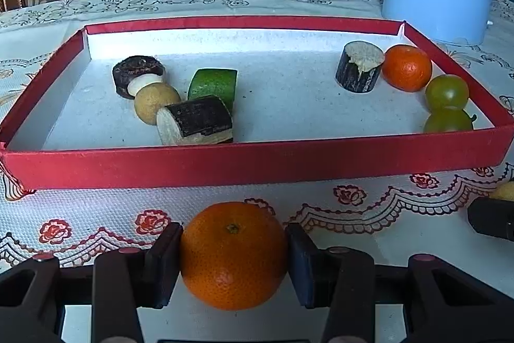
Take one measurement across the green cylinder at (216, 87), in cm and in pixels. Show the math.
Physical size ≈ 3.0 cm
Endpoints: (190, 82), (235, 91)
Size in the image = sqrt((235 - 190)^2 + (91 - 82)^2) = 46 px
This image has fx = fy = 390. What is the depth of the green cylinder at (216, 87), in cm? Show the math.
Distance from the camera = focal length * physical size / size in the image = 390 * 3.0 / 46 = 25.4 cm
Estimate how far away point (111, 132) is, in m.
0.259
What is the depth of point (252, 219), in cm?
13.7
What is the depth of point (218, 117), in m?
0.219
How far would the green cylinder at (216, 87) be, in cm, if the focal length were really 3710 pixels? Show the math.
Distance from the camera = focal length * physical size / size in the image = 3710 * 3.0 / 46 = 242.0 cm
